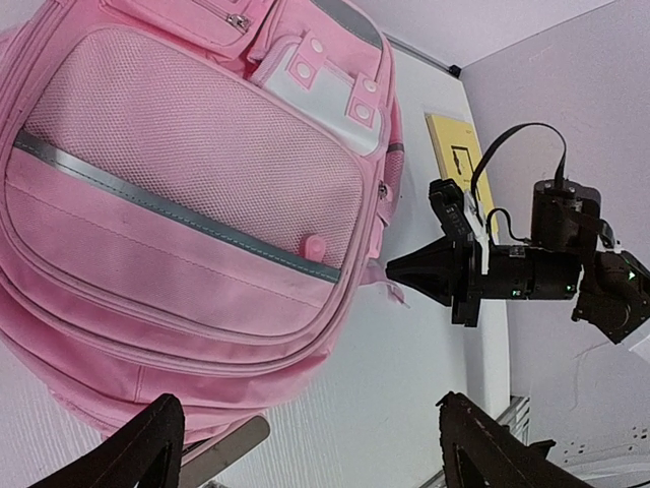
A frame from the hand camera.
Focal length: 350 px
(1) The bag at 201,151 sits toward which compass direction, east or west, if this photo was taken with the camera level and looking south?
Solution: east
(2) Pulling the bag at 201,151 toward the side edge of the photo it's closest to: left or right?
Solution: left
